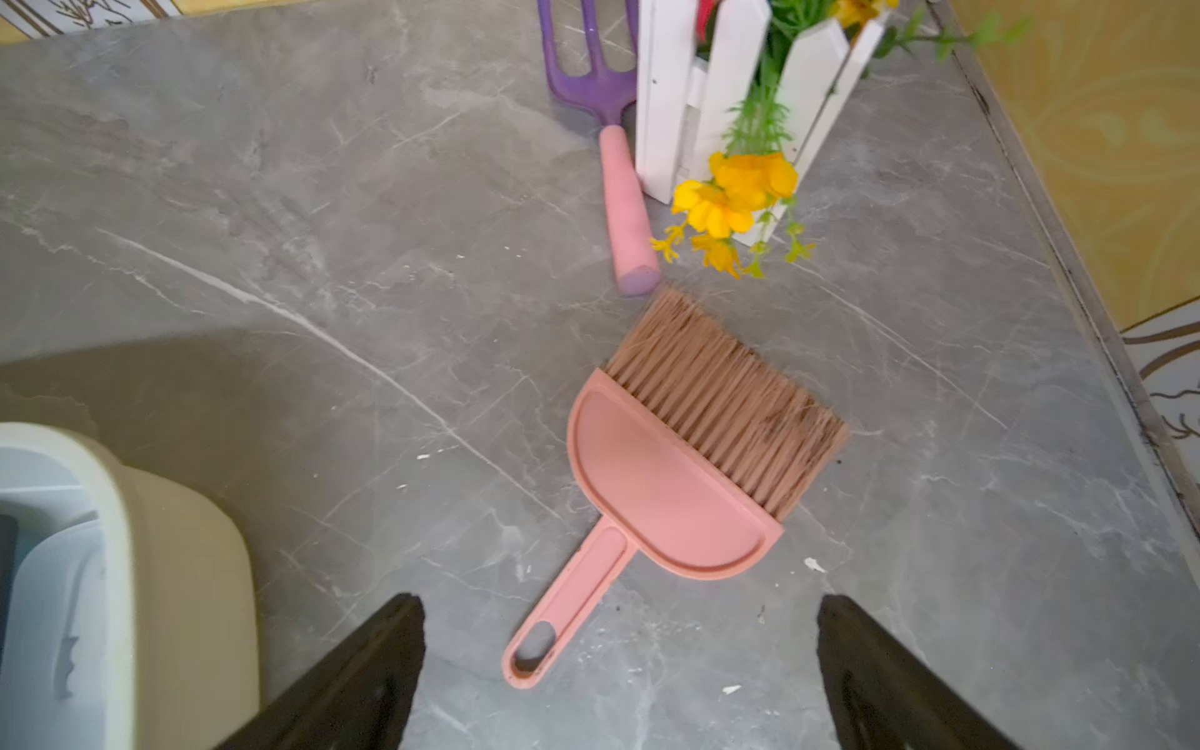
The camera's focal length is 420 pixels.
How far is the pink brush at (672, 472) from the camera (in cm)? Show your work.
Physical span: about 19.8 cm
Endpoints: (508, 681), (761, 360)
Span in pixels = sqrt((761 - 508)^2 + (681 - 360)^2) = 409 px
Depth = focal length * physical span / span in pixels = 420 * 19.8 / 409 = 20.3 cm
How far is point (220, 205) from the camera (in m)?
0.279
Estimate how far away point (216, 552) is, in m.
0.187
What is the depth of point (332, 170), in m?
0.284
